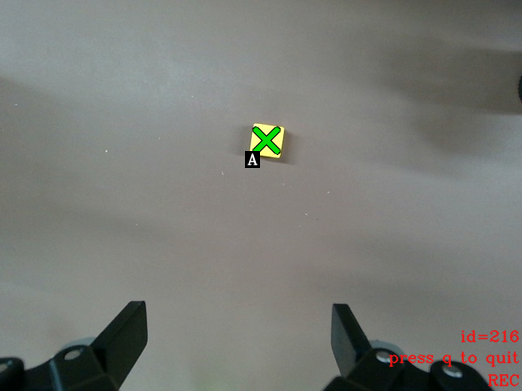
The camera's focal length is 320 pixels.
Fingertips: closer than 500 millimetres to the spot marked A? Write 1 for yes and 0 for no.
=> 1
